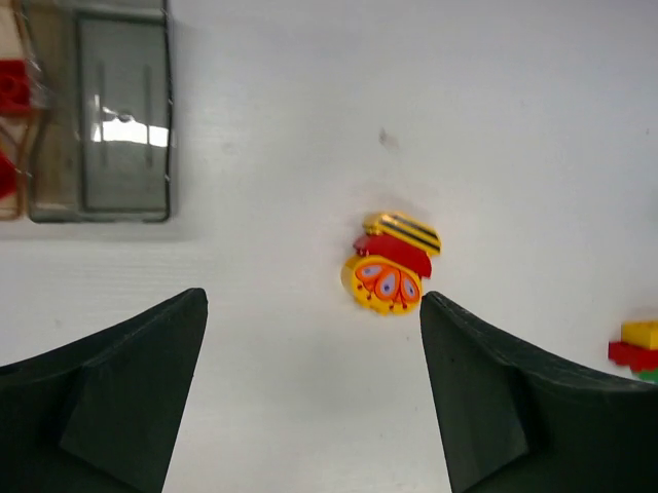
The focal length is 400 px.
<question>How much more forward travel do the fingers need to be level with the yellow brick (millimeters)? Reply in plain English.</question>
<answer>The yellow brick: 109 mm.</answer>
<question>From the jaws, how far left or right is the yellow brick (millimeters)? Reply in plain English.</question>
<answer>About 321 mm right.</answer>
